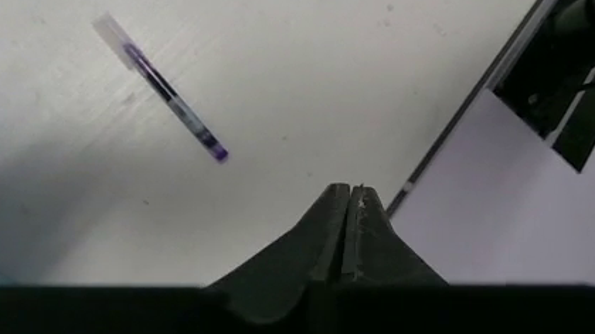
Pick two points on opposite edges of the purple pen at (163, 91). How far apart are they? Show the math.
Actual span ≈ 14.3 cm
Edge pixels: (100, 20), (225, 161)
Span in the image = √((225 - 100)² + (161 - 20)²) = 188 px
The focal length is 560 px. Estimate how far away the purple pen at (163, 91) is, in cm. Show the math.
Depth = focal length × actual span / span in the image = 560 × 14.3 / 188 = 42.6 cm
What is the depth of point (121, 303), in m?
0.03
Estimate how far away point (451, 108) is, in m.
0.51
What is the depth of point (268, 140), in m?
0.44
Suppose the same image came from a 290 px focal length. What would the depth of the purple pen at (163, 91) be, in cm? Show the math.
Depth = focal length × actual span / span in the image = 290 × 14.3 / 188 = 22.1 cm
